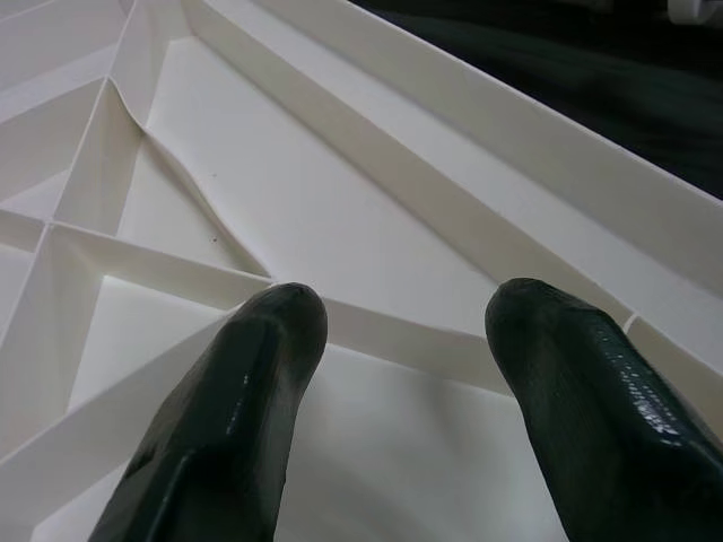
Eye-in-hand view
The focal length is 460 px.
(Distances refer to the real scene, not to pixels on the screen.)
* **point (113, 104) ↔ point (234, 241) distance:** 3.5 in
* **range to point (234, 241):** 6.6 in
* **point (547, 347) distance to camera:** 3.0 in
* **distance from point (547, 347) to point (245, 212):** 5.2 in
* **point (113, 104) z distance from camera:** 7.7 in
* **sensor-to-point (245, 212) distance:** 7.1 in
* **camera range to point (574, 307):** 2.9 in
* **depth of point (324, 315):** 4.0 in
